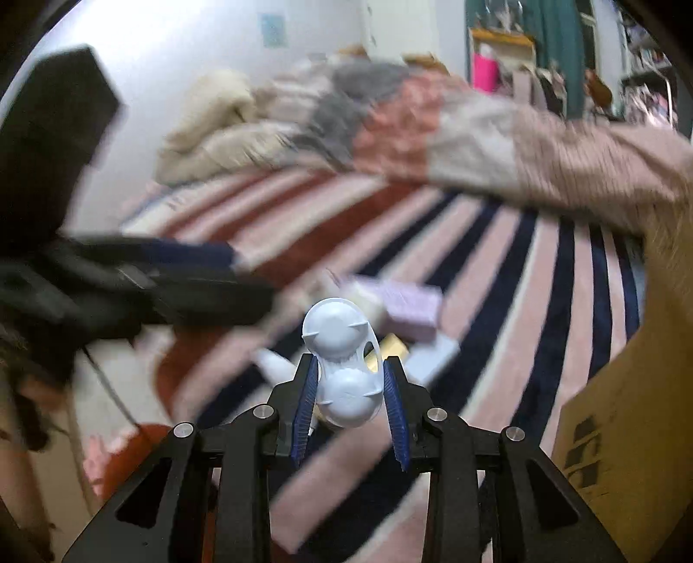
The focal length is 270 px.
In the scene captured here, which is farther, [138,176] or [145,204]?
[138,176]

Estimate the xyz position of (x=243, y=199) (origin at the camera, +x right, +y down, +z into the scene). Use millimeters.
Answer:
(-201, -187, 473)

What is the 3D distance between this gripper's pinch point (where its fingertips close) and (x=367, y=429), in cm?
8.5

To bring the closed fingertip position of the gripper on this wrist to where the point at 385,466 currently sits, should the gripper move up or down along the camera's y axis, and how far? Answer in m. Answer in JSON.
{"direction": "down", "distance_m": 0.085}

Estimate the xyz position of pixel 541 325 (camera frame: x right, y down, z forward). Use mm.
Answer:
(202, 31, 221)

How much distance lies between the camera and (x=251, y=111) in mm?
561

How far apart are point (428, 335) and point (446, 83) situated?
2.175ft

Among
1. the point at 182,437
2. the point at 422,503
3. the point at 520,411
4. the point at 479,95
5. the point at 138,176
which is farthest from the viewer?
the point at 138,176

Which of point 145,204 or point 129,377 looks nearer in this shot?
point 129,377

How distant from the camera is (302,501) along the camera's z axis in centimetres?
14.6

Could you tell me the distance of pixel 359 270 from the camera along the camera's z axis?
0.30 m

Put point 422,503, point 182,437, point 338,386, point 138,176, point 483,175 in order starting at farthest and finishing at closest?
1. point 138,176
2. point 483,175
3. point 422,503
4. point 338,386
5. point 182,437

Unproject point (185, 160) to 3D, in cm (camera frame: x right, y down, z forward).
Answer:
(-43.4, -36.5, 56.1)

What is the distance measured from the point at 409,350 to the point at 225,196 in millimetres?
491

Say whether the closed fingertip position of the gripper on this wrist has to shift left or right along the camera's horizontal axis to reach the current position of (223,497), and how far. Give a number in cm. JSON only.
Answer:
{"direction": "left", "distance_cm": 2.9}

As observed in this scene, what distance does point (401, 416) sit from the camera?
0.264 feet

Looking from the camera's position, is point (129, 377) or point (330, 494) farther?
point (129, 377)

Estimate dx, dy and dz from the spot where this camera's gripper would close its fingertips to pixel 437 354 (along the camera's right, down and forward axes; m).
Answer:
(0.075, 0.013, 0.082)

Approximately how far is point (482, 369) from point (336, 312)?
0.16 m

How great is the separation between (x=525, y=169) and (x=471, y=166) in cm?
9.5

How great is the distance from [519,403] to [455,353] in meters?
0.07

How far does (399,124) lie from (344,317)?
465mm

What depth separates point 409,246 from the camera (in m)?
0.33

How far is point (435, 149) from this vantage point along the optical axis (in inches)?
15.68

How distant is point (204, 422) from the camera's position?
19.0 centimetres

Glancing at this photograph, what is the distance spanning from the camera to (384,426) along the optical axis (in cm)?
18.3

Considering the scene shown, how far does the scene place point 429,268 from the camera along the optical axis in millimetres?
295
